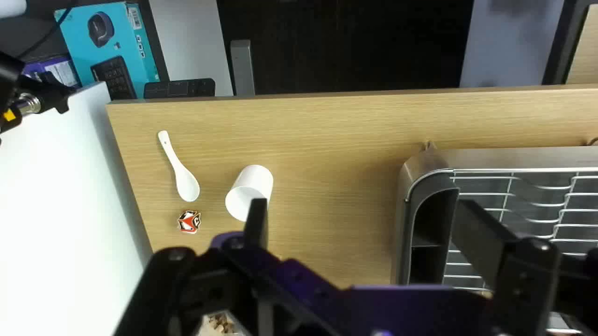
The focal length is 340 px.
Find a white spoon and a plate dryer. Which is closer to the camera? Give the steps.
White spoon: at (180, 170), depth ≈ 63.6 cm
Plate dryer: at (427, 159), depth ≈ 50.6 cm
Comparison: 50.6 < 63.6
Closer to the camera: plate dryer
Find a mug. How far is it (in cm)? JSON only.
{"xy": [259, 179], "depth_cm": 58.6}
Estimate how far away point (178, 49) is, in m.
0.886
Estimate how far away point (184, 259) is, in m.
0.105
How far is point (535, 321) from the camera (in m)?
0.074
